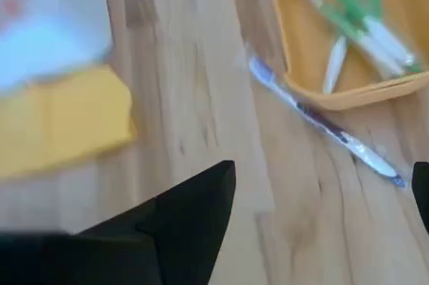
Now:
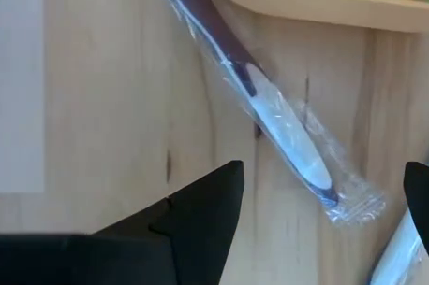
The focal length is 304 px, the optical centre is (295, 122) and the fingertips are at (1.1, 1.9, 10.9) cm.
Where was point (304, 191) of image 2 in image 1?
[385, 181]
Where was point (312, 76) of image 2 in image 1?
[370, 128]
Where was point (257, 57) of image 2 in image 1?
[344, 128]
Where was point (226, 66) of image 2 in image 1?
[332, 135]
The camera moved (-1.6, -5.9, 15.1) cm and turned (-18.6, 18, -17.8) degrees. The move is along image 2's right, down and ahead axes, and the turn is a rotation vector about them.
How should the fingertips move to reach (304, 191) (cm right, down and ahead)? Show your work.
Match in image 1: (385, 181)
Lens distortion: small
Without the rotation = (385, 181) rotated by (18.6, -18, 17.8) degrees = (281, 91)
Shift in y = 91 - 191 = -100 px
Pixels from centre = 91 - 122 = -31 px
Depth = (focal length * move down - pixels from centre * move ahead) / shift = (304 * (-5.9) - (-31) * 15.1) / (-100) = (-1793.6 - (-468.1)) / (-100) = -1325.5 / (-100) = 13.3 cm
Right of the camera = (x - centre x) * depth / focal length = (304 - 295) * 13.3 / 304 = 0.4 cm
Down from the camera = (y - centre y) * depth / focal length = (191 - 122) * 13.3 / 304 = 3.0 cm
Offset = (right, down, depth) - fingertips = (0.4, 3.0, 13.3) - (1.1, 1.9, 10.9) = (-0.7, 1.1, 2.4) cm
Between the fingers? no
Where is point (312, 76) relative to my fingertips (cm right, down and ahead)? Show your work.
Match in image 1: (370, 128)
Lens distortion: small
Without the rotation = (370, 128) rotated by (18.6, -18, 17.8) degrees = (285, 37)
Shift in y = 37 - 76 = -39 px
Pixels from centre = 37 - 122 = -85 px
Depth = (focal length * move down - pixels from centre * move ahead) / shift = (304 * (-5.9) - (-85) * 15.1) / (-39) = (-1793.6 - (-1283.5)) / (-39) = -510.1 / (-39) = 13.1 cm
Right of the camera = (x - centre x) * depth / focal length = (312 - 295) * 13.1 / 304 = 0.7 cm
Down from the camera = (y - centre y) * depth / focal length = (76 - 122) * 13.1 / 304 = -2.0 cm
Offset = (right, down, depth) - fingertips = (0.7, -2.0, 13.1) - (1.1, 1.9, 10.9) = (-0.4, -3.9, 2.2) cm
Between the fingers? no
